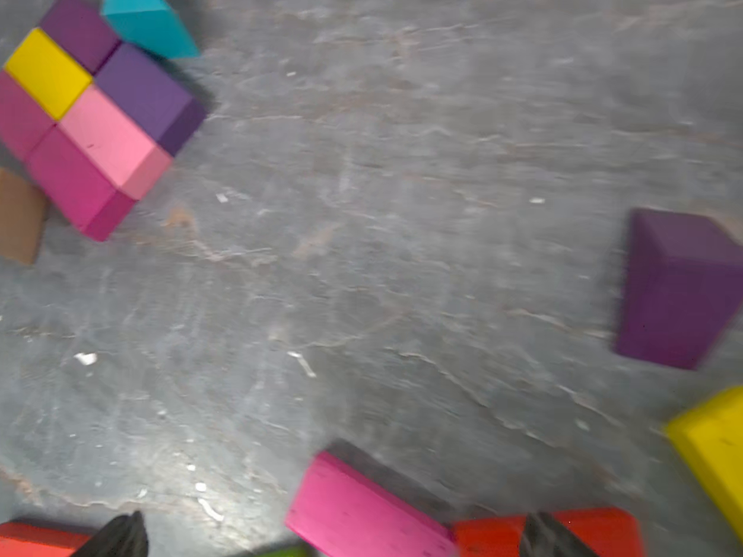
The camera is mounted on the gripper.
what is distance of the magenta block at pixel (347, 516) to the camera 6.0in from the camera.
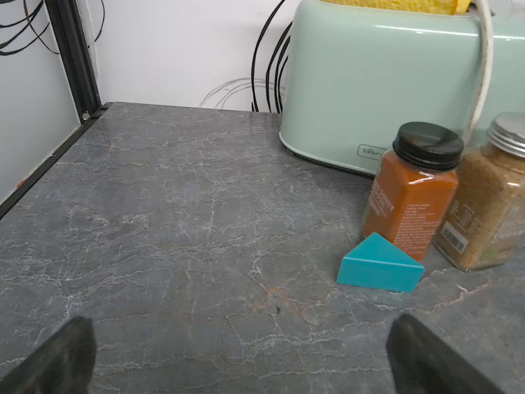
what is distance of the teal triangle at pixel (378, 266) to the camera 9.2in from the camera.
